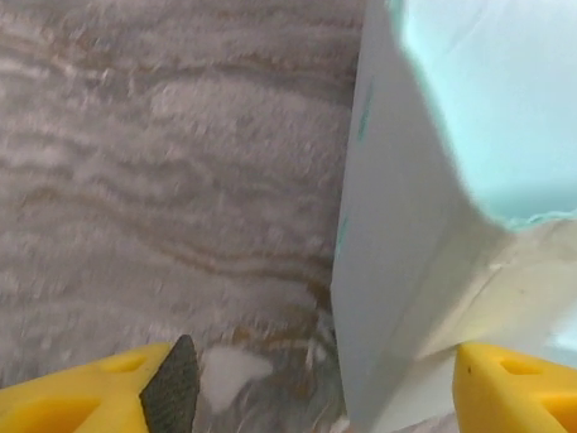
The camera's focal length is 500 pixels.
Relative to the camera, the folded panel near 474,109 sits at a depth of eighty millimetres.
Between pixel 493,265 and pixel 182,418, the nearer to the camera turns out to be pixel 493,265.
The Euclidean distance from pixel 493,265 to the folded panel near 474,109 measures twenty-nine millimetres.
The camera sees pixel 508,293 at a depth of seventy-four millimetres.
